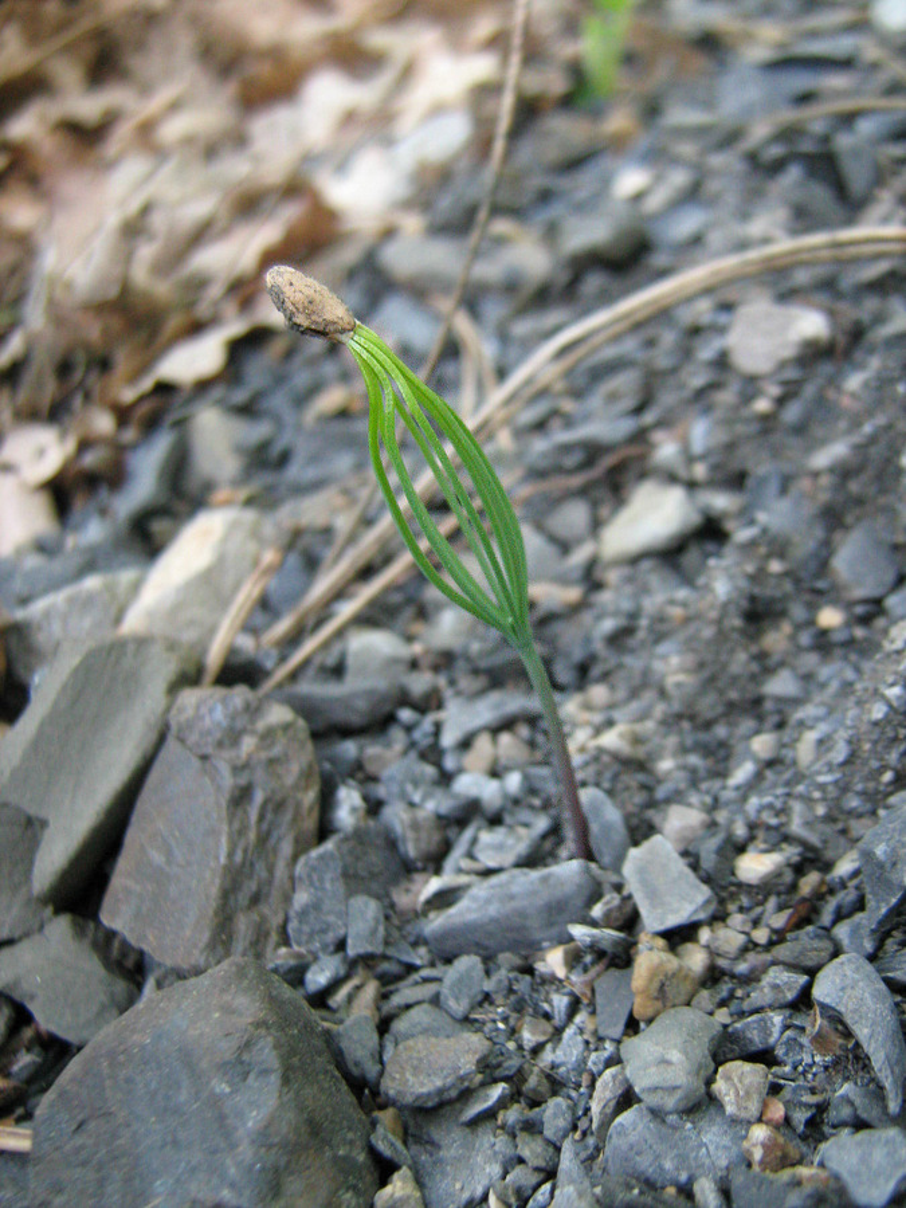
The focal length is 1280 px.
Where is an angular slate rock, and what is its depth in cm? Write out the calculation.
Location: (216, 832)
Endpoints: (173, 967), (259, 698)
Size in the image = sqrt((259 - 173)**2 + (967 - 698)**2) = 282 px
Real size ~ 2.5 cm
Distance from the camera = focal length * real size / size in the image = 1280 * 2.5 / 282 = 11.3 cm
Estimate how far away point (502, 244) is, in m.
0.18
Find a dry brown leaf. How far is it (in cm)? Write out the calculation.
Location: (200, 355)
Endpoints: (121, 400), (274, 312)
Size in the image = sqrt((274 - 121)**2 + (400 - 312)**2) = 177 px
Real size ~ 2.4 cm
Distance from the camera = focal length * real size / size in the image = 1280 * 2.4 / 177 = 17.4 cm
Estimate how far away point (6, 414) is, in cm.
17.5
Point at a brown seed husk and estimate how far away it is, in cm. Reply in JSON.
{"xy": [308, 304], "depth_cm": 8.8}
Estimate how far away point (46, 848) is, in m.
0.12
